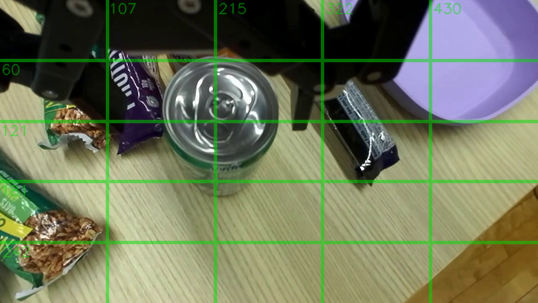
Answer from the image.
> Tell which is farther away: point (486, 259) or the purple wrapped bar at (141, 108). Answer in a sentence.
Of the pair point (486, 259) and the purple wrapped bar at (141, 108), the one farther out is point (486, 259).
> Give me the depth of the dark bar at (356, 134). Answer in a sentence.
Relative to the camera, the dark bar at (356, 134) sits at a depth of 245 mm.
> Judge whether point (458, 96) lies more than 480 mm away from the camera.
Nope
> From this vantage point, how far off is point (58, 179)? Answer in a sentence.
Point (58, 179) sits 223 mm from the camera.
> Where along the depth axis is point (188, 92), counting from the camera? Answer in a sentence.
The range from the camera to point (188, 92) is 143 mm.
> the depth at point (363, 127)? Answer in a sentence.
The estimated depth of point (363, 127) from the camera is 246 mm.
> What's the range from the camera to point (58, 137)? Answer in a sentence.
Point (58, 137) appears at a camera distance of 210 mm.
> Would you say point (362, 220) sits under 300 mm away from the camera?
Yep
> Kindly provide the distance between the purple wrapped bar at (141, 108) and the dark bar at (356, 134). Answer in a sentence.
Taking depth into account, the purple wrapped bar at (141, 108) and the dark bar at (356, 134) are 164 mm apart.
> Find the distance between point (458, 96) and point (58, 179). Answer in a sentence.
The distance separating point (458, 96) and point (58, 179) is roughly 345 mm.
